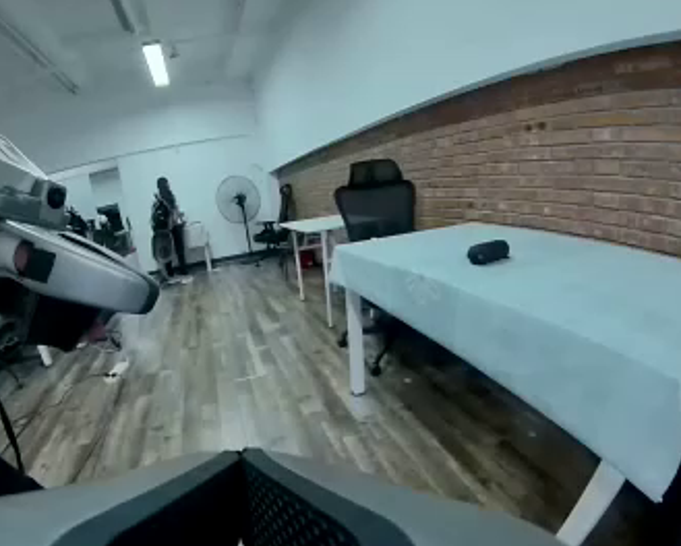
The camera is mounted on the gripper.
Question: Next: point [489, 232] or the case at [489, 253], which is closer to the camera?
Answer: case at [489, 253]

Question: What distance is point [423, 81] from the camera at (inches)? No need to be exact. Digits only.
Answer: 65

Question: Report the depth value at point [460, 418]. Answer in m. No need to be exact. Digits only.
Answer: 1.34

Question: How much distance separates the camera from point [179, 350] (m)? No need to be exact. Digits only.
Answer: 2.06

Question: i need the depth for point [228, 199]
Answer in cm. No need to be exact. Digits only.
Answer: 480

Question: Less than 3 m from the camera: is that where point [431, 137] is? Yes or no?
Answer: Yes.

